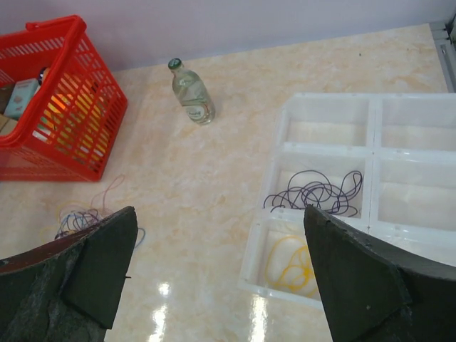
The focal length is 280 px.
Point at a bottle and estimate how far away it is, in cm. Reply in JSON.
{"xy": [190, 92], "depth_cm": 57.5}
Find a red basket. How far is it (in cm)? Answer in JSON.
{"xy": [62, 138], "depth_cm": 55.7}
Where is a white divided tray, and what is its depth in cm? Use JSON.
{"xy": [396, 138], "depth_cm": 51.2}
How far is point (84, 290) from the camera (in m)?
0.091
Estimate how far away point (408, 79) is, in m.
0.566
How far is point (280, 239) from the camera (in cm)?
48.8
